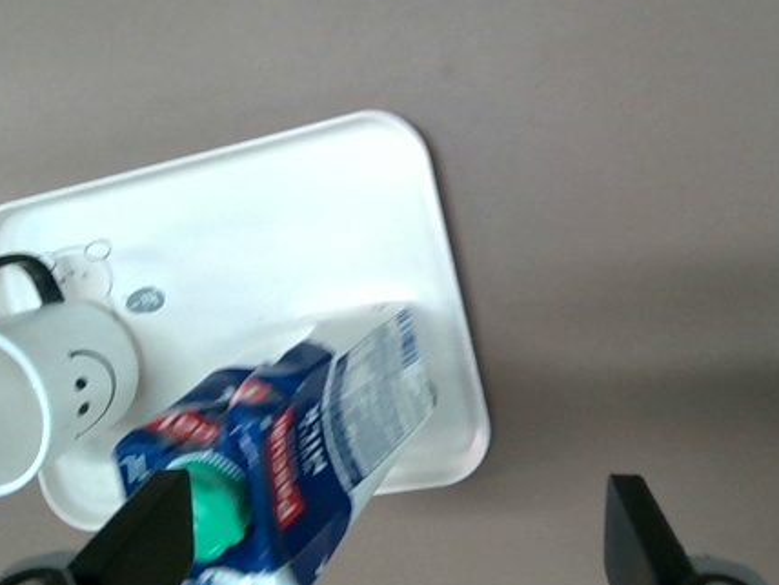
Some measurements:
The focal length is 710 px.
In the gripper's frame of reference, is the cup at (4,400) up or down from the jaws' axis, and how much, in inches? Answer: 2.9 inches down
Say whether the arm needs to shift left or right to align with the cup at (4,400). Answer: left
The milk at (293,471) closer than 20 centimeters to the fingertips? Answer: yes
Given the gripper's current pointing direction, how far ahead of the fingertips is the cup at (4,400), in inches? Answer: around 10.6 inches
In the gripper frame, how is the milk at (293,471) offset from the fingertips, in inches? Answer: 1.9 inches left, then 1.5 inches down, then 3.7 inches forward
